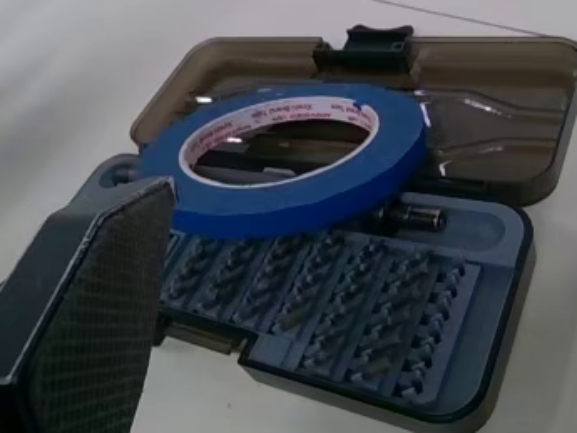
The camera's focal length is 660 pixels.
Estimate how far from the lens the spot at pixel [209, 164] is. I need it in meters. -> Its depth is about 0.282 m.
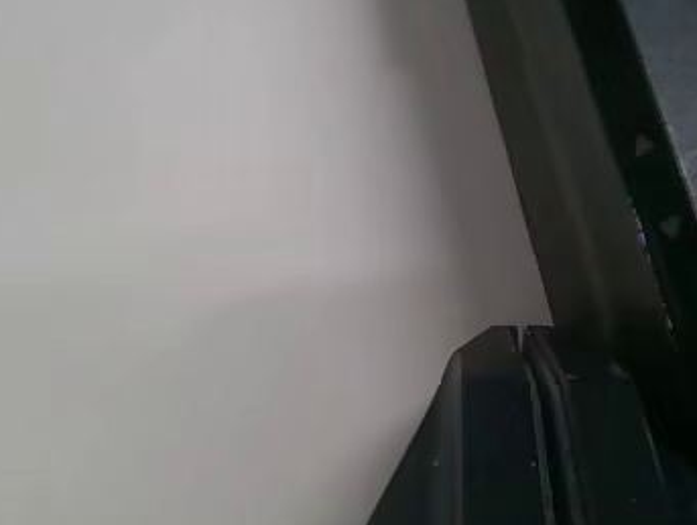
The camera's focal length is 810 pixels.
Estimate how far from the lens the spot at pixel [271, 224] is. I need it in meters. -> Its depth is about 0.106 m.
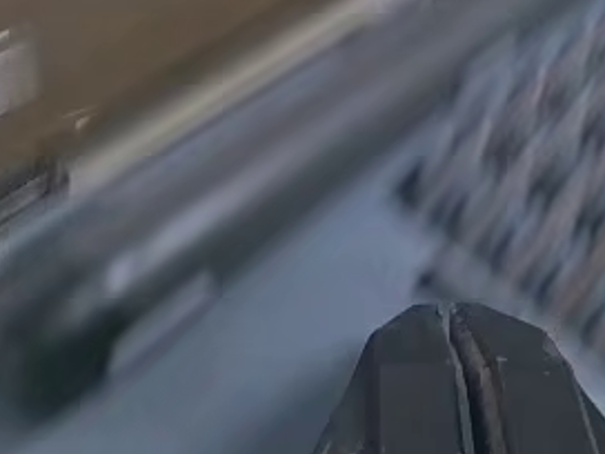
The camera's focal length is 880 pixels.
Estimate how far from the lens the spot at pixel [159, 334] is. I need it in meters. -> Its depth is about 0.108 m.
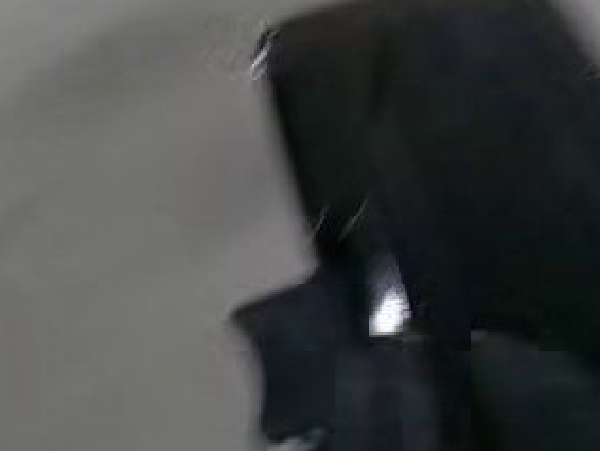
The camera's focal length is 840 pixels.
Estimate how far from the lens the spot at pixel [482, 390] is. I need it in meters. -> Its depth is about 0.074 m.
